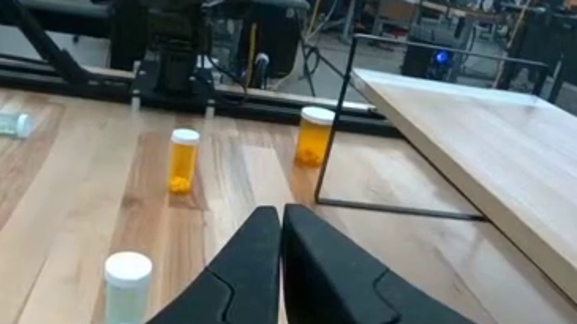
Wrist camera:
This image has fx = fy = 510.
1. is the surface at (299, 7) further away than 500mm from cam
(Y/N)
Y
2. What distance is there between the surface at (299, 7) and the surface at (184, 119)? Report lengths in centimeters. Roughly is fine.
55cm
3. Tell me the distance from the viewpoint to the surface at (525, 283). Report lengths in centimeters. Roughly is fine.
49cm
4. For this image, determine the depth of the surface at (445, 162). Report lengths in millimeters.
313mm
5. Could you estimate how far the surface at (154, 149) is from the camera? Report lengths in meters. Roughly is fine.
0.59m
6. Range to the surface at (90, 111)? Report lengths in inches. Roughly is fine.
26in
